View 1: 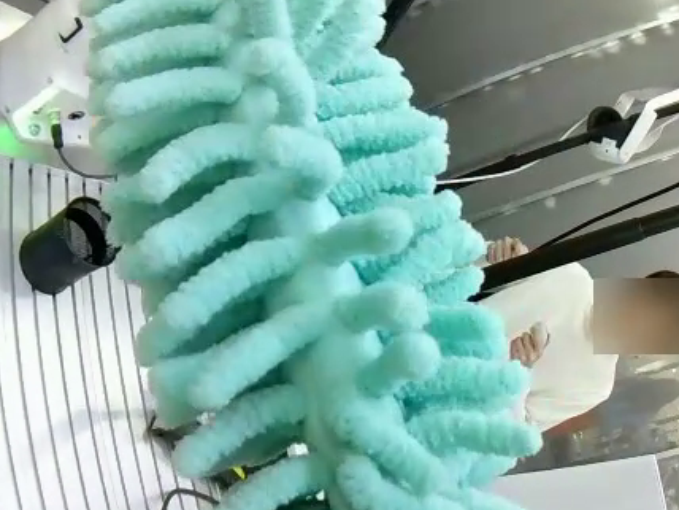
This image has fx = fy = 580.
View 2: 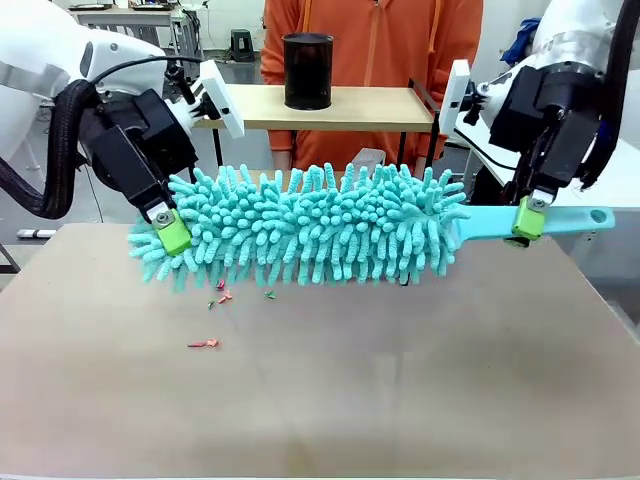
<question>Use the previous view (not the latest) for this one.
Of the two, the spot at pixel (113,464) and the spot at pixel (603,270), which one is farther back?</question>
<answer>The spot at pixel (603,270).</answer>
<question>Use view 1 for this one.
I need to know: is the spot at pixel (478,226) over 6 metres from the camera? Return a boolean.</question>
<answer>False</answer>
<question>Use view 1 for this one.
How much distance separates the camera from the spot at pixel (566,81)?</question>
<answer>2.36 metres.</answer>
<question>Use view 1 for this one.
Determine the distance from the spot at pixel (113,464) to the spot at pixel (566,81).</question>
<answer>2.40 metres.</answer>
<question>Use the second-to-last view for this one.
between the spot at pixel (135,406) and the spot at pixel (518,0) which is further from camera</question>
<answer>The spot at pixel (518,0).</answer>
